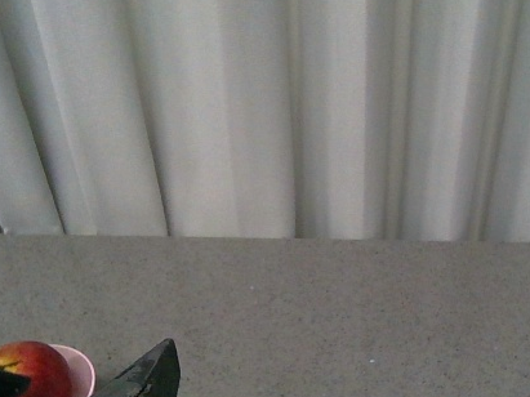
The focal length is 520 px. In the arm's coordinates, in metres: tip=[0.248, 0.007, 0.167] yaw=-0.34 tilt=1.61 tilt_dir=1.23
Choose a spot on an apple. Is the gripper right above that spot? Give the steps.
Apple: pixel (21, 393)
Going straight down, the gripper lands: below the image
Offset right in the image ~ -0.235 m
Offset up in the image ~ 0.188 m
Image right, in the arm's axes = (cos(yaw), sin(yaw)) = (cos(-0.34), sin(-0.34)) = (0.943, -0.333)
Image up, in the arm's axes = (-sin(yaw), cos(yaw)) = (0.333, 0.943)
Move = offset right * image right + offset up * image up = -0.235 * (0.943, -0.333) + 0.188 * (0.333, 0.943) = (-0.159, 0.256) m
Target = tip + move = (0.248, 0.007) + (-0.159, 0.256) = (0.089, 0.263) m
Distance to move = sqrt((-0.159)**2 + 0.256**2) = 0.301 m
Lined up (within 0.02 m)? 0.301 >= 0.02, so no
